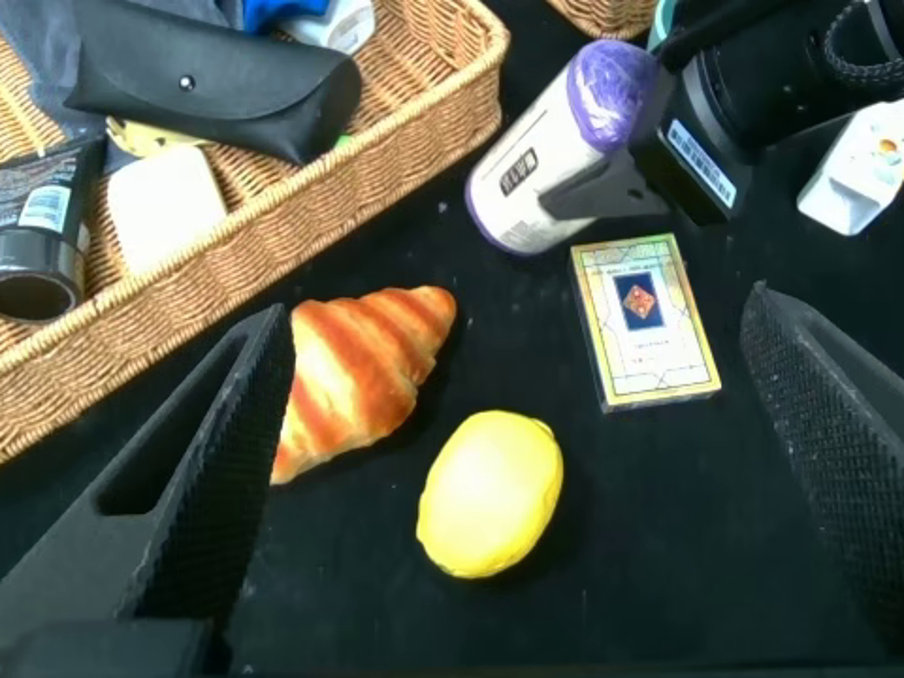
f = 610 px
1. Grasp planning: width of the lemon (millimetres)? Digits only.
57
